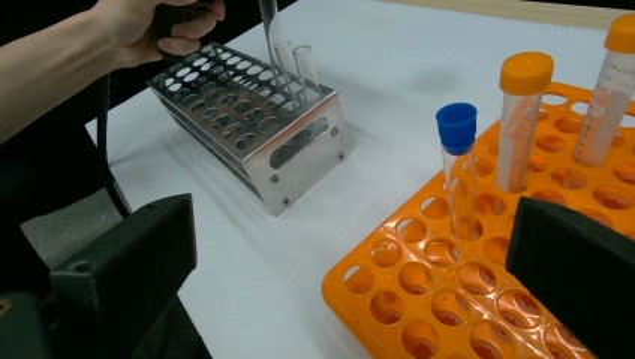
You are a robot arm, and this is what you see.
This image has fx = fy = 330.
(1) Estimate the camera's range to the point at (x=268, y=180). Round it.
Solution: 11 inches
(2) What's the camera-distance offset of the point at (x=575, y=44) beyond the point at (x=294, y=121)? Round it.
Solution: 4 inches
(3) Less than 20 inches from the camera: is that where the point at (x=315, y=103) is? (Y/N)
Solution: Y
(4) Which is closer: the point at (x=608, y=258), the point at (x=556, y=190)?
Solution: the point at (x=608, y=258)
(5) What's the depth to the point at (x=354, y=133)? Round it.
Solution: 14 inches
